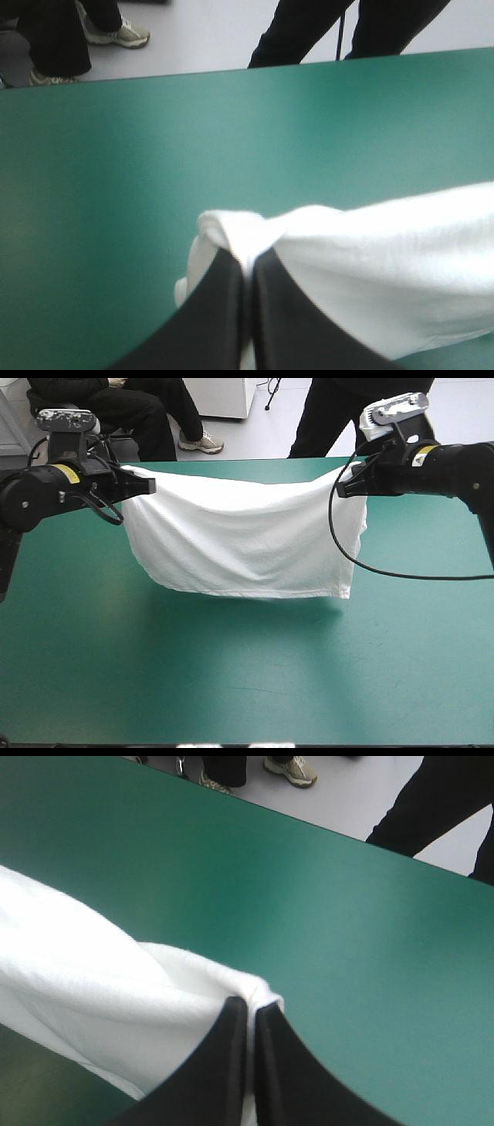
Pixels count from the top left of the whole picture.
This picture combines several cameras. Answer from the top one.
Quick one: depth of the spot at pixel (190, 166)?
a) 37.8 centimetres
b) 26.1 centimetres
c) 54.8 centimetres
c)
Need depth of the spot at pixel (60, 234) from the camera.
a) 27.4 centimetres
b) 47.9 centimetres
b)
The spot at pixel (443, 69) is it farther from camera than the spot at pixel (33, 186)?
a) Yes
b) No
a)
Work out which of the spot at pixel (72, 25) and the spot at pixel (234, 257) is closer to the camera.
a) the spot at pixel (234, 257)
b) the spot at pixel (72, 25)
a)
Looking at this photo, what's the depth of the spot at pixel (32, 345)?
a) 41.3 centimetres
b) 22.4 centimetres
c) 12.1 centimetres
a)
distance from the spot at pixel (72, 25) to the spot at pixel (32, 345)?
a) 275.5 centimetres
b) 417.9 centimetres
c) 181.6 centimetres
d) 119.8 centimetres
d)
